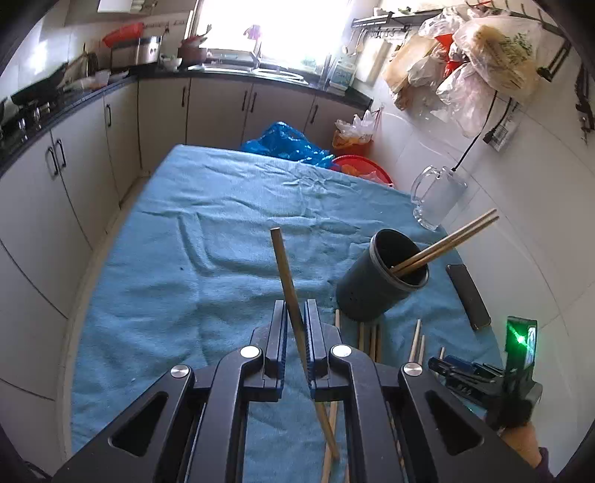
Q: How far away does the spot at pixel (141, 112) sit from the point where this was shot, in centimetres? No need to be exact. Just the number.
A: 101
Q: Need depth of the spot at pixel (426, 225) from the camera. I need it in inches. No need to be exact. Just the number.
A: 20
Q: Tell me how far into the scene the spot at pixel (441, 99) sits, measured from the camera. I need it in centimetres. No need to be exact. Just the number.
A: 51
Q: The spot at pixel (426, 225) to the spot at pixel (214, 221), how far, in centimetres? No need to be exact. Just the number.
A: 49
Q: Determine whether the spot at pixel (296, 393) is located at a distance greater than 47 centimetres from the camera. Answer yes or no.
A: no
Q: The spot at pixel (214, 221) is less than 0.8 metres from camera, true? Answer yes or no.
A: yes
